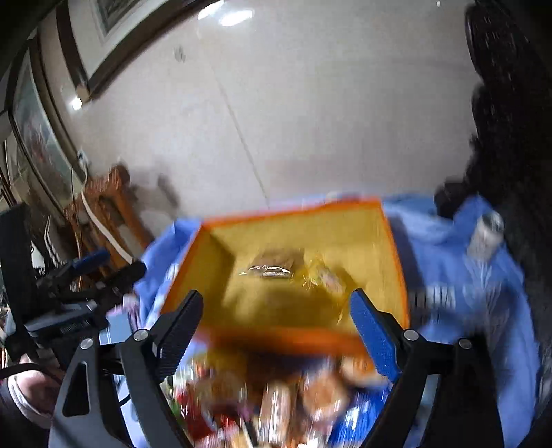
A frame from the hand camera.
Prompt: What depth does the camera see the spot at column 271, row 395 at?
Response: Approx. 20.4 cm.

Prompt: please estimate depth for the spot at column 117, row 156
Response: Approx. 50.8 cm.

Prompt: Tell me the distance from the viewpoint to the spot at column 165, row 329.
Response: Approx. 7.4 cm.

Prompt: Could you figure out which of the spot at column 186, row 315 and the spot at column 427, row 195 is farther away?
Response: The spot at column 427, row 195.

Prompt: how far away is the spot at column 206, row 317 from the camera in this shot
Response: Approx. 37.3 cm.

Prompt: How far is the spot at column 271, row 395 to the spot at column 427, row 195?
Response: Approx. 48.4 cm.

